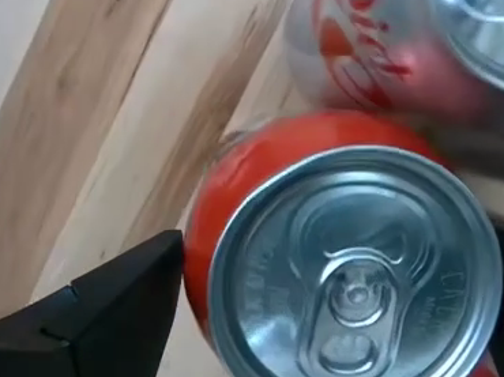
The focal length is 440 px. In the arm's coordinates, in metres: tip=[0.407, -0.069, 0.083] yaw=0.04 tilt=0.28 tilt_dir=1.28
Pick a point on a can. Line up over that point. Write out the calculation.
Can: pixel (342, 259)
Going straight down, the gripper lands at: (311, 250)
Gap right in the picture ~ 0.000 m
Gap up in the picture ~ 0.005 m (measured in the arm's xy plane; from this camera angle, the point appears below the landing spot)
Picture right, in the arm's axes = (cos(yaw), sin(yaw)) = (cos(0.04), sin(0.04)) = (0.999, 0.040)
Picture up, in the arm's axes = (-sin(yaw), cos(yaw)) = (-0.040, 0.999)
Move = gap right * picture right + gap up * picture up = 0.000 * (0.999, 0.040) + 0.005 * (-0.040, 0.999) = (0.000, 0.005) m
Goal = tip + move = (0.407, -0.069) + (0.000, 0.005) = (0.407, -0.064) m
Length of the move = sqrt(0.000**2 + 0.005**2) = 0.005 m
Lined up to begin with (within 0.02 m)? 0.005 < 0.02, so yes
